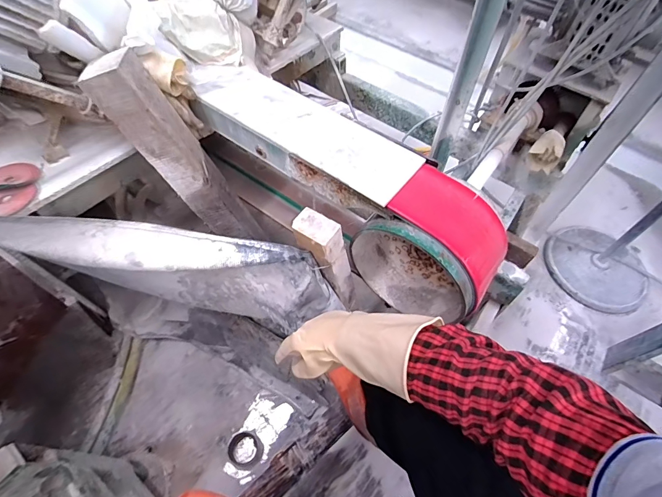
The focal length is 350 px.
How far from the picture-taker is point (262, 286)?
0.818 m

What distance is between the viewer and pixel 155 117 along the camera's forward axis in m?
0.666

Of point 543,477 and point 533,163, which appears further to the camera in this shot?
point 533,163

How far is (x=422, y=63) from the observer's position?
2176mm

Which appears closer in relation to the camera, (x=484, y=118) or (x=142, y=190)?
(x=484, y=118)

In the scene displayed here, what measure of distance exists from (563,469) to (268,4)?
1.072 meters

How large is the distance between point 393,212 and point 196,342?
89.5 centimetres

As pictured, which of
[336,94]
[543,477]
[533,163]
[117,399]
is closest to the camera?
[543,477]

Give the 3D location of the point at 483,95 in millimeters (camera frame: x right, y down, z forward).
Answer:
(448, -448, 995)

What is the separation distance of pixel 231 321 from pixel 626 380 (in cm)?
96.9

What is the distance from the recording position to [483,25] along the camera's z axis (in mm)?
755

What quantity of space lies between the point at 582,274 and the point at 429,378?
1.299 m

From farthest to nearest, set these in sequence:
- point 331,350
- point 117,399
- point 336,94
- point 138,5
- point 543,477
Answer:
1. point 336,94
2. point 117,399
3. point 138,5
4. point 331,350
5. point 543,477

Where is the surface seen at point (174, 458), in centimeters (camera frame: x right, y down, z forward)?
(-42.6, 57.8, 102.8)

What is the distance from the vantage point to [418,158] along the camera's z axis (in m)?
0.660

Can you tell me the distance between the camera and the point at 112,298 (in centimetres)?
120.9

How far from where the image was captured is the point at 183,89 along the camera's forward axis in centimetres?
72.9

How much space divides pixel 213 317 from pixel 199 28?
2.501 feet

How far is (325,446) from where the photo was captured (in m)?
0.764

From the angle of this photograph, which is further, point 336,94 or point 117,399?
point 336,94

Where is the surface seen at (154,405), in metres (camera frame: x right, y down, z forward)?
(-0.518, 0.461, 1.104)

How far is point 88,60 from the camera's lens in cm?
64.7

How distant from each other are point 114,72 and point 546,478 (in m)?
0.762
